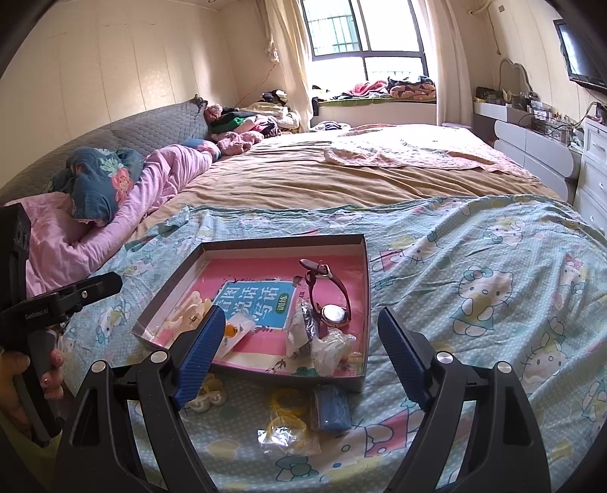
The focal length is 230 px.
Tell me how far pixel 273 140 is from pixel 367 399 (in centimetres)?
177.2

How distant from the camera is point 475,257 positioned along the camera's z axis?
27.9cm

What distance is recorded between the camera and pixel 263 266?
38.2cm

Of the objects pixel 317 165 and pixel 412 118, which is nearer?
pixel 317 165

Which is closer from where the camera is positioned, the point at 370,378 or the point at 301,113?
the point at 370,378

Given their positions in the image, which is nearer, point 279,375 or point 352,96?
point 279,375

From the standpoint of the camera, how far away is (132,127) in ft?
3.961

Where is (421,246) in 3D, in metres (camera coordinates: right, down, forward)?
(0.181, -0.004, 0.319)

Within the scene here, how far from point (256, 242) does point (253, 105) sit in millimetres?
2415

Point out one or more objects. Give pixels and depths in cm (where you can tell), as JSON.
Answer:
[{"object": "bed", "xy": [474, 303], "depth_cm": 22.0}, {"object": "shallow box", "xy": [364, 303]}]

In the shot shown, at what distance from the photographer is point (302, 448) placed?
0.139 metres

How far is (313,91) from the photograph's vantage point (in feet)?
7.819

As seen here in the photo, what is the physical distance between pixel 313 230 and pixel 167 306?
298 millimetres

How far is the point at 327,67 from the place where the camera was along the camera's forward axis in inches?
99.30

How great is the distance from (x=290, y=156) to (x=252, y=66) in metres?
2.270

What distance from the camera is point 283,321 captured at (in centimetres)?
28.1

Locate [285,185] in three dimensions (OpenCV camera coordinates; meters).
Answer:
(-0.050, -0.200, 0.709)

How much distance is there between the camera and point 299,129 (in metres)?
2.270
